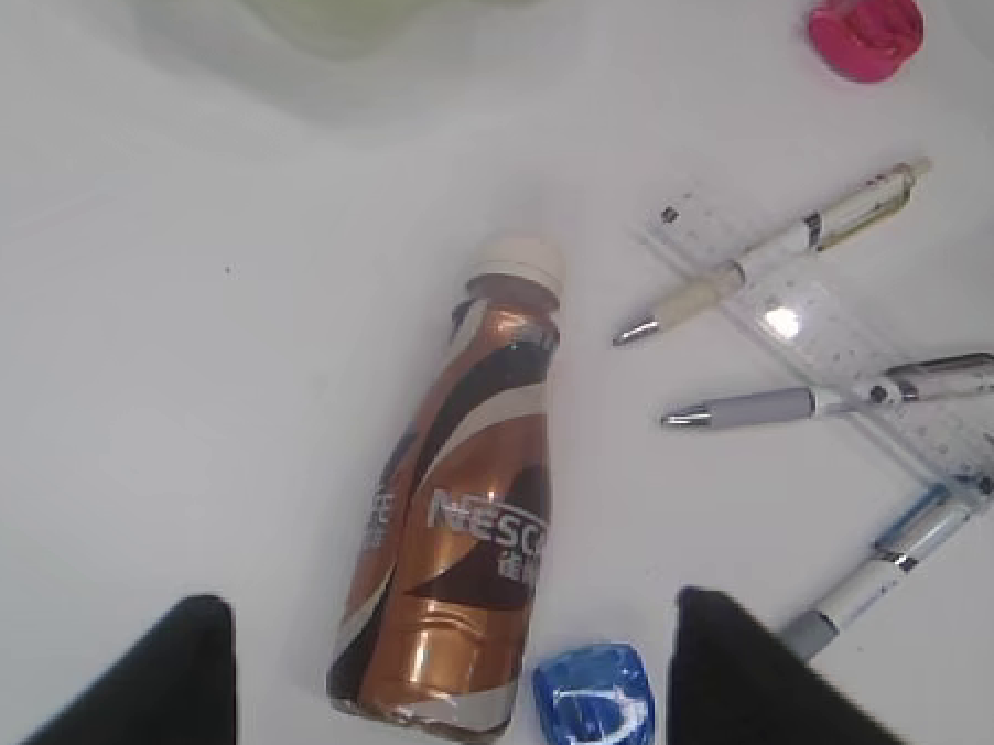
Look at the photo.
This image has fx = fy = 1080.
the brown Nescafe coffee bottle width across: 5.2 centimeters
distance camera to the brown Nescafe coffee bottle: 31.6 centimeters
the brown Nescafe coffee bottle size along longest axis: 16.2 centimeters
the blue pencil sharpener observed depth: 35.4 centimeters
